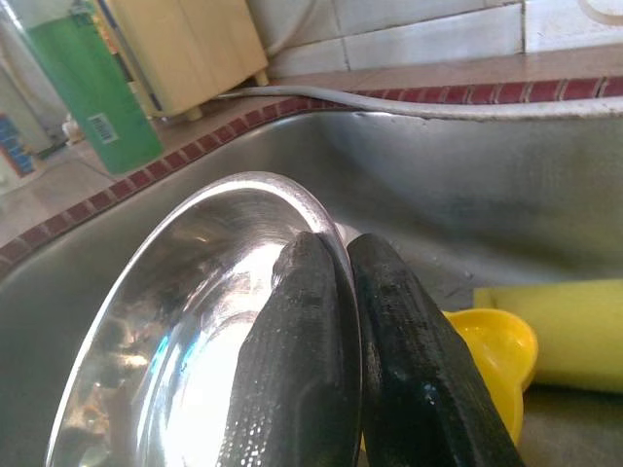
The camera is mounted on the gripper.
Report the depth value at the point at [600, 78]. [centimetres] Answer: 21.3
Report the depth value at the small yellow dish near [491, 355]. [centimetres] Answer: 20.5
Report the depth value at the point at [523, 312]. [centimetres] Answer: 24.5
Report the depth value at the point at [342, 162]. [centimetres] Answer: 38.1
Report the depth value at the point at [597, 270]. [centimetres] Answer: 24.3
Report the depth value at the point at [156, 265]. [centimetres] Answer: 17.6
